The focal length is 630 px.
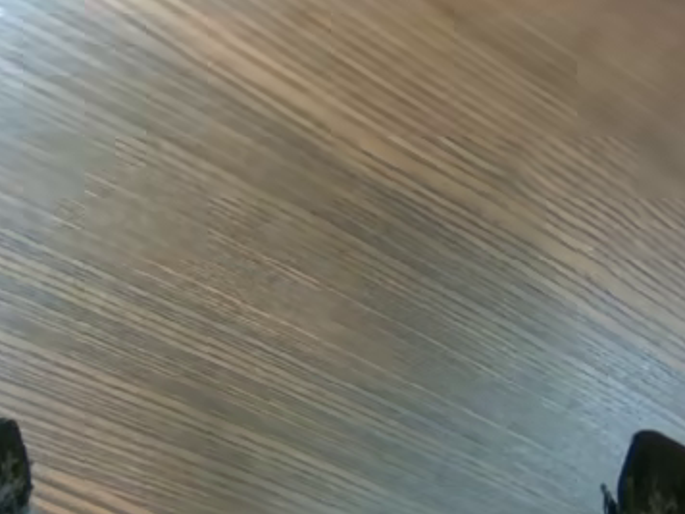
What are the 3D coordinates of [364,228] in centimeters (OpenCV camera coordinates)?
(0.7, -0.9, 18.7)

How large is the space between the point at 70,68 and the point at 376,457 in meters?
0.15

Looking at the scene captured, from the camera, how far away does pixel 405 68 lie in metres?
0.18

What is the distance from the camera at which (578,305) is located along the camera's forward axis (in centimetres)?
20.6

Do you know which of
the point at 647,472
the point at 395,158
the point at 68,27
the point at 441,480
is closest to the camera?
the point at 647,472

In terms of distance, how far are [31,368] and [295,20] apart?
0.12m

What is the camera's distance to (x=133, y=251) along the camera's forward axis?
6.86 inches

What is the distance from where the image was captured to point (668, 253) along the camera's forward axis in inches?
8.23

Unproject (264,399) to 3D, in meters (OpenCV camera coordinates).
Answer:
(-0.024, 0.043, 0.190)

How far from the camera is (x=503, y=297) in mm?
200

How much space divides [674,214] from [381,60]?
0.364ft

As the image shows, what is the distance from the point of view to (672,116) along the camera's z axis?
20.1cm

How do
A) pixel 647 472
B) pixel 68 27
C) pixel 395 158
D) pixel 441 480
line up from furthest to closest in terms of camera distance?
1. pixel 441 480
2. pixel 395 158
3. pixel 68 27
4. pixel 647 472

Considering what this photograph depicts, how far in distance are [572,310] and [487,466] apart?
0.06m

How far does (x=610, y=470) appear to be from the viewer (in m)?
0.22

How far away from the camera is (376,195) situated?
7.31 inches

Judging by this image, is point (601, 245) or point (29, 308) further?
point (601, 245)

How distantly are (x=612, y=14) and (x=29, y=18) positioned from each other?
168mm

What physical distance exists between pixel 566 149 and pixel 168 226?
0.405 feet

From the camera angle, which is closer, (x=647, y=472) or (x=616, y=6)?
(x=647, y=472)

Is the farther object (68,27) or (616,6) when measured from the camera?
(616,6)

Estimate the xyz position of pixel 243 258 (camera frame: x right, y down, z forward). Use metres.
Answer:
(-0.029, 0.000, 0.181)

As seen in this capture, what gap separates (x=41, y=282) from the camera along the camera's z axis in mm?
171
